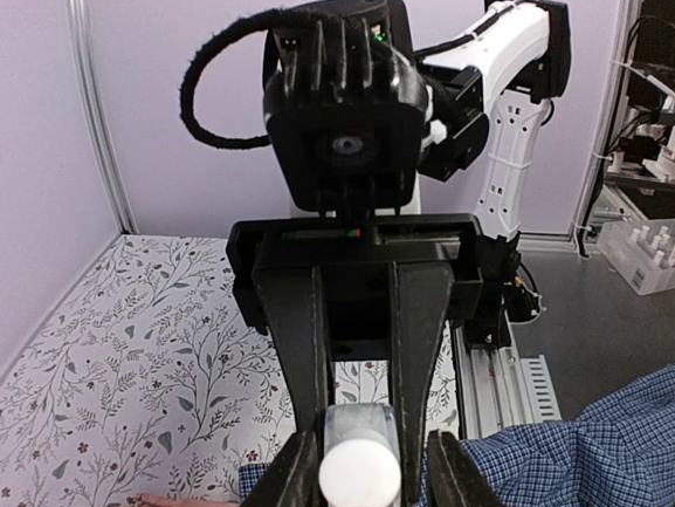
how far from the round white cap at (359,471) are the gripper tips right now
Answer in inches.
Around 0.3 in to the round white cap at (359,471).
